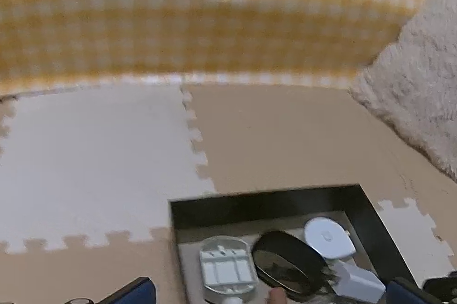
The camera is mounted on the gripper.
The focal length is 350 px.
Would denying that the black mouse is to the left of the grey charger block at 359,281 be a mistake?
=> Yes.
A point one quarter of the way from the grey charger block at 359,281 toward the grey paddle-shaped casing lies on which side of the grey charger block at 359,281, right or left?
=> Left.
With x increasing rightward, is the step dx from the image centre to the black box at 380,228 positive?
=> Yes.
